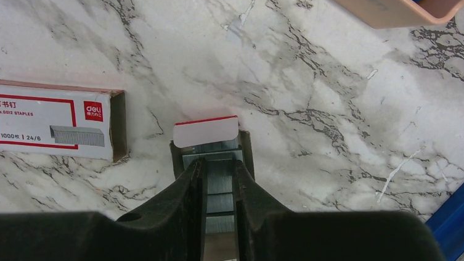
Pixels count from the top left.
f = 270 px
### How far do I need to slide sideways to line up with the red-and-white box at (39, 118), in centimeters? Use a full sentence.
For the fingers to line up with the red-and-white box at (39, 118), the hand should shift 9.2 cm to the left.

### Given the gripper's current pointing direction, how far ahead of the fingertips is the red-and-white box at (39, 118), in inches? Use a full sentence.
The axial distance from the jaws to the red-and-white box at (39, 118) is 0.4 in.

